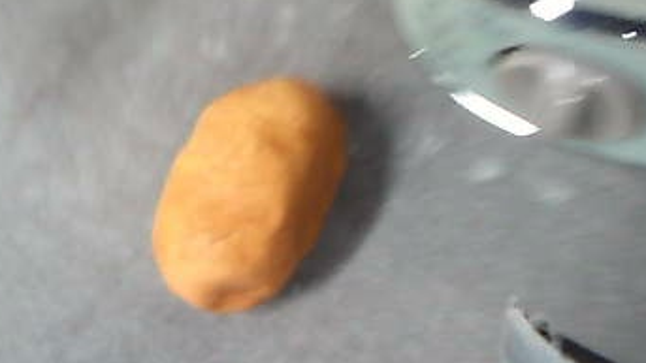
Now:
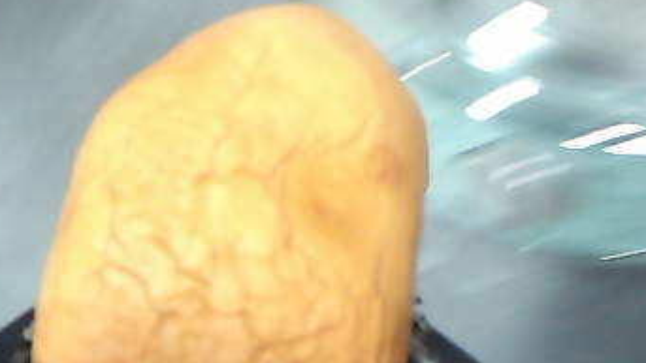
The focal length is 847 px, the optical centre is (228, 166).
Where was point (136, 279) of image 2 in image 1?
moved
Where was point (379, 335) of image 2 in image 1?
moved
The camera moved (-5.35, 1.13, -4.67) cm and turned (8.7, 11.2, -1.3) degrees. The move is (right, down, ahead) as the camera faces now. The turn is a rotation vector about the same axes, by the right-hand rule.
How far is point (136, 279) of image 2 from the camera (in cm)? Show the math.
Same point in image 1: it moved, so can't triangulate
Depth by eye ≈ 9.5 cm
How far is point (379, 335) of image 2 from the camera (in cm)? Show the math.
Same point in image 1: it moved, so can't triangulate
Depth by eye ≈ 10.0 cm
